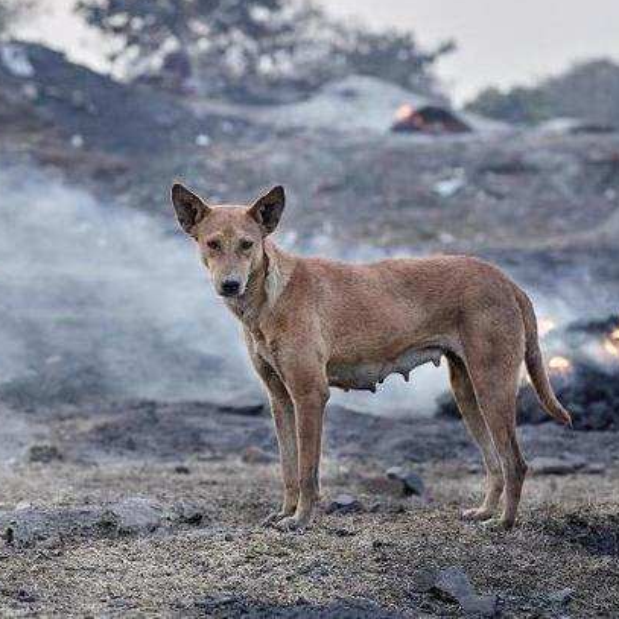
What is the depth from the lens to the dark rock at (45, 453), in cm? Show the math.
Edge pixels: (27, 455), (63, 455)
True size across the view ≈ 28.0 cm
Apparent size = 63 - 27 = 36 px
Focal length ≈ 1340 px
Distance = focal length * true size / apparent size = 1340 * 28.0 / 36 = 1042.2 cm
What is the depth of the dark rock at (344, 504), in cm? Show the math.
Edge pixels: (324, 508), (364, 508)
True size across the view ≈ 23.3 cm
Apparent size = 364 - 324 = 40 px
Distance = focal length * true size / apparent size = 1340 * 23.3 / 40 = 780.5 cm
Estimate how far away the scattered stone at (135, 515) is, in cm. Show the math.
Edge pixels: (107, 515), (165, 515)
True size across the view ≈ 31.6 cm
Apparent size = 165 - 107 = 58 px
Distance = focal length * true size / apparent size = 1340 * 31.6 / 58 = 730.1 cm
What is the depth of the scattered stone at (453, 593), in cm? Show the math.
Edge pixels: (422, 571), (498, 610)
True size across the view ≈ 37.0 cm
Apparent size = sqrt((498 - 422)^2 + (610 - 571)^2) = 85 px
Distance = focal length * true size / apparent size = 1340 * 37.0 / 85 = 583.3 cm
